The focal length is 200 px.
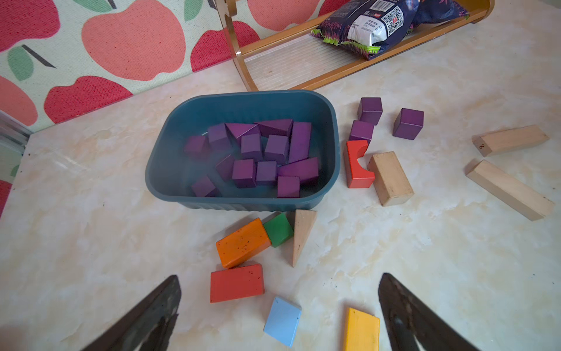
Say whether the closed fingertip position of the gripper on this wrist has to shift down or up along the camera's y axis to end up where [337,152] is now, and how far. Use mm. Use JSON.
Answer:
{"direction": "up", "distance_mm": 71}

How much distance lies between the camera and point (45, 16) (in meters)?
0.333

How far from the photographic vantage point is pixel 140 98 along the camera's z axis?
1.412ft

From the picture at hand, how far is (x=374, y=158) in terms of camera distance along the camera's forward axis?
0.849 feet

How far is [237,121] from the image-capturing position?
1.066 feet

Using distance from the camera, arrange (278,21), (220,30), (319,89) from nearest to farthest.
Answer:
(319,89) → (220,30) → (278,21)

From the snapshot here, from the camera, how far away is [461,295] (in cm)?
20.5

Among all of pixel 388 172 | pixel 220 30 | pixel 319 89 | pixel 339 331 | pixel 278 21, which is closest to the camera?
pixel 339 331

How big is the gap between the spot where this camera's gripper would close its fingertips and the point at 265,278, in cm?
15.7

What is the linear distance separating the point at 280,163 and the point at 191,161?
14.9 centimetres

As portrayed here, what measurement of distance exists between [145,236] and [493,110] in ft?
1.810

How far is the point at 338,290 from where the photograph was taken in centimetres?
22.1

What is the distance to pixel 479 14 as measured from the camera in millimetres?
374

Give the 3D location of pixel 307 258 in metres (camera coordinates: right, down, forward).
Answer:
(0.037, 0.099, 0.240)

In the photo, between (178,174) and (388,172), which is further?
(178,174)

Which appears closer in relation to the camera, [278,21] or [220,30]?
[220,30]

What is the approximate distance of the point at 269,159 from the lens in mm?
292

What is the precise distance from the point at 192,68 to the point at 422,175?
1.693 feet

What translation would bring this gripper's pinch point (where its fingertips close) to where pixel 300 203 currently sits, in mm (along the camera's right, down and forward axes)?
(25, -19, 111)

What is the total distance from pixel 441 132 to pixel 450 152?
34 millimetres

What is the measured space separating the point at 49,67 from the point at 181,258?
456 millimetres

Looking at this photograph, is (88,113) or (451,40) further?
(88,113)

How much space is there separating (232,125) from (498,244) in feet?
1.203

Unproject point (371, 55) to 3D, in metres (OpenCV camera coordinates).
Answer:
(0.166, -0.191, 0.345)

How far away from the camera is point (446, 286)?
0.210 m

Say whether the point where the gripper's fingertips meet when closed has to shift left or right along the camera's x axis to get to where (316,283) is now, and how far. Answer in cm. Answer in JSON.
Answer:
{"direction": "right", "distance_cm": 4.6}

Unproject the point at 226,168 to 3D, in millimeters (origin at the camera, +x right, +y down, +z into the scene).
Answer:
(-74, -4, 286)
